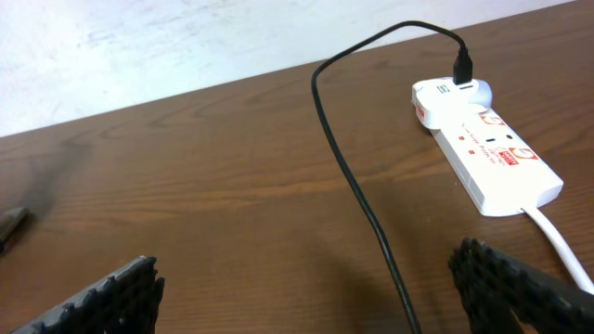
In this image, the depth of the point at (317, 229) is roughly 29 centimeters.
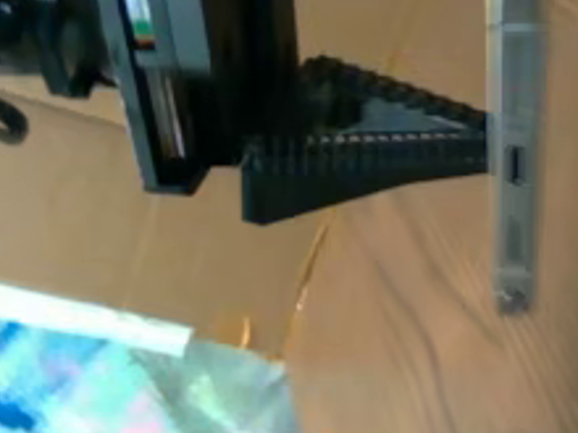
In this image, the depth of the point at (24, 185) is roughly 89 centimeters.
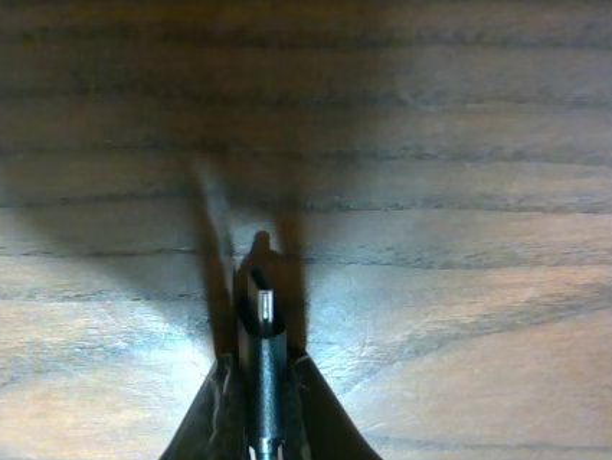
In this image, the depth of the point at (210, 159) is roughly 6 centimeters.
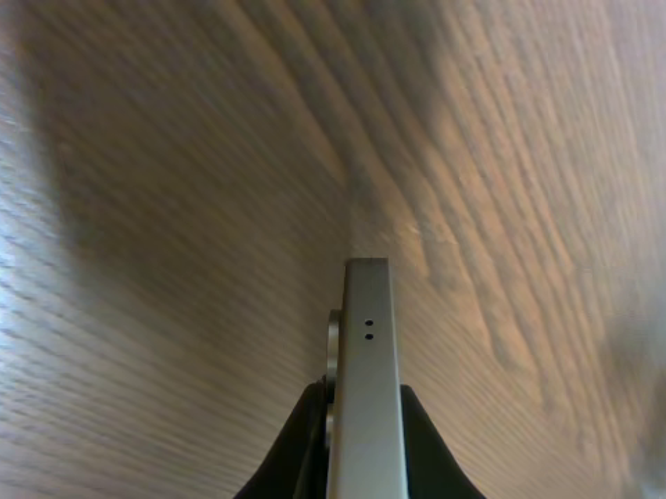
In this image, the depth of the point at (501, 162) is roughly 19 centimeters.
